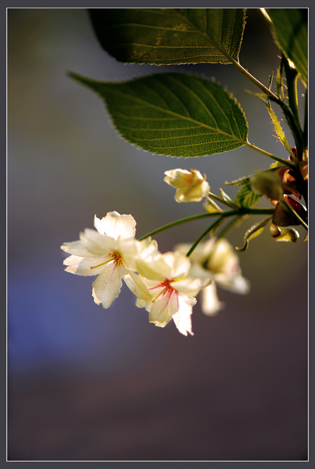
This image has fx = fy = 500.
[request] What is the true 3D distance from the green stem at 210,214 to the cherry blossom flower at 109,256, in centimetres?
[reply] 5.0 cm.
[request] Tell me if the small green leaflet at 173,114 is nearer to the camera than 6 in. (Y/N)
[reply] N.
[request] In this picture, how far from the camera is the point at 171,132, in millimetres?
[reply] 198 mm.
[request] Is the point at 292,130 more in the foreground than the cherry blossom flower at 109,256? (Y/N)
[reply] Y.
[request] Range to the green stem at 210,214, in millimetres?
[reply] 199 mm.
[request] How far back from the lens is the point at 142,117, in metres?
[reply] 0.192 m.
